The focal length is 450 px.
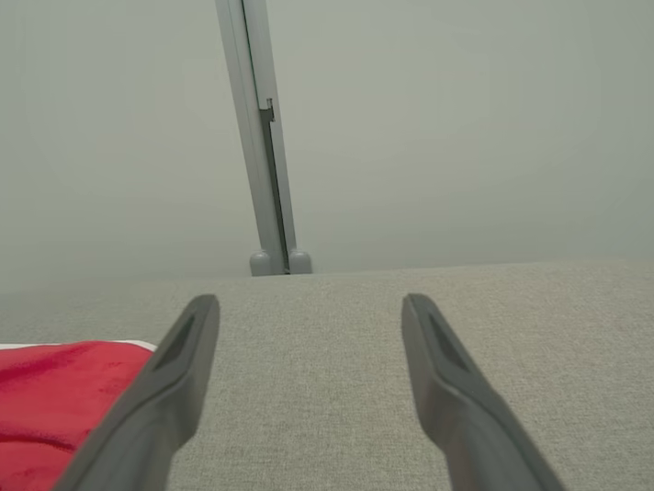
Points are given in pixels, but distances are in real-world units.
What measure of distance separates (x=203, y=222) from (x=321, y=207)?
21.5cm

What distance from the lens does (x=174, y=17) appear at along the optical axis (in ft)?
2.167

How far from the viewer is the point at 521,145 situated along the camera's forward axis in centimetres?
71.3

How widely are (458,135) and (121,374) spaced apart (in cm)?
59.7

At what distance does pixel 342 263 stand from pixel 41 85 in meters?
0.578

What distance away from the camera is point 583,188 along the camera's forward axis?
0.737m

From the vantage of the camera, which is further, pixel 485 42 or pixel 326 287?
pixel 485 42

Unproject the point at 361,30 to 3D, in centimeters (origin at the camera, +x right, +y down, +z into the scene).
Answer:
(4.7, -30.4, 65.6)

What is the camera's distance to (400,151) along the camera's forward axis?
72.7 centimetres

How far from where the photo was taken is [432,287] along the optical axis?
1.457ft

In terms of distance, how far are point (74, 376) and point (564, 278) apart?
1.412ft

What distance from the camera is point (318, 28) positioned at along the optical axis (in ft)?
2.156

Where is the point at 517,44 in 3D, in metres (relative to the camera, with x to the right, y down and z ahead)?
(0.264, -0.280, 0.653)

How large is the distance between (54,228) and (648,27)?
100.0 cm

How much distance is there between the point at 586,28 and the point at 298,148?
1.427ft

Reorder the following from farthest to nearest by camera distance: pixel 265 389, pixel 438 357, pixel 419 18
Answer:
pixel 419 18, pixel 265 389, pixel 438 357

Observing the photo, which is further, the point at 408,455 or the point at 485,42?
the point at 485,42

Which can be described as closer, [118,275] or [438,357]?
[438,357]

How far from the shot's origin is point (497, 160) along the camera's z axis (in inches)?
28.54

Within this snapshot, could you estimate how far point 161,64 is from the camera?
68.9 centimetres

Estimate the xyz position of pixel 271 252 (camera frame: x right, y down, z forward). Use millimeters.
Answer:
(-104, 13, 827)

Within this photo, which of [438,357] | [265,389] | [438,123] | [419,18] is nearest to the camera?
[438,357]

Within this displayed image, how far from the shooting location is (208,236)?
0.813m
